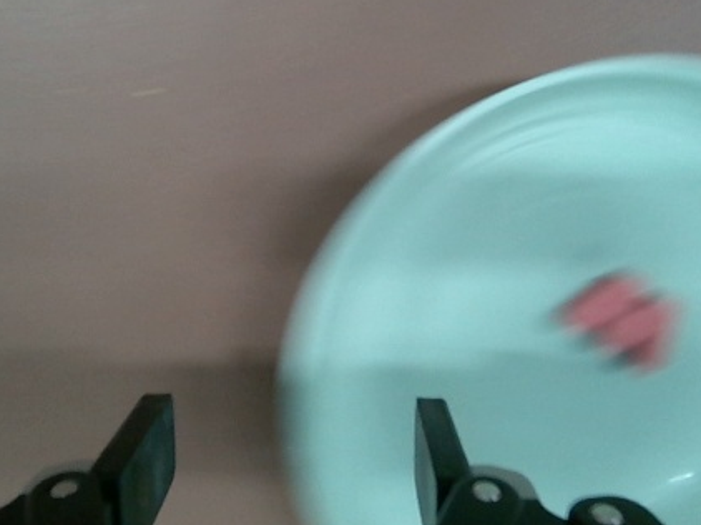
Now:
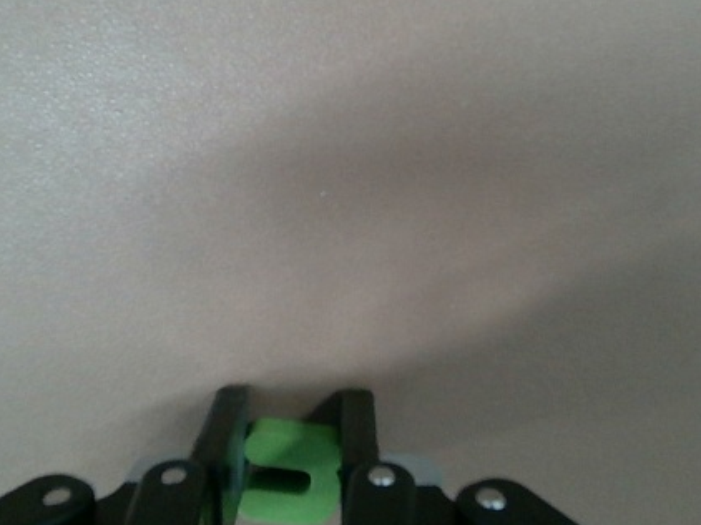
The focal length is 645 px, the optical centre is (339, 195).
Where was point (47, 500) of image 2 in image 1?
on the gripper
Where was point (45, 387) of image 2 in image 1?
out of view
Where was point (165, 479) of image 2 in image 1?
on the gripper
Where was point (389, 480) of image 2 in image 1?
on the gripper
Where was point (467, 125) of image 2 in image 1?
out of view
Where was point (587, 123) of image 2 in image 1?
out of view
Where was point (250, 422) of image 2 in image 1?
on the gripper
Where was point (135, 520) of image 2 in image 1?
on the gripper
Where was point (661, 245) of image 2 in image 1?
out of view
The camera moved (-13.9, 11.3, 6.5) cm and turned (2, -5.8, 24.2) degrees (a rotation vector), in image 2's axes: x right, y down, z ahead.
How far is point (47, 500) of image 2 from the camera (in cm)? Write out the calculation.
Same point in image 1: it moves with the camera, so can't triangulate
Estimated depth ≈ 10.8 cm
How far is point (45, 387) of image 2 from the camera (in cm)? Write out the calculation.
Same point in image 1: out of view, so can't triangulate
Estimated depth ≈ 15.8 cm
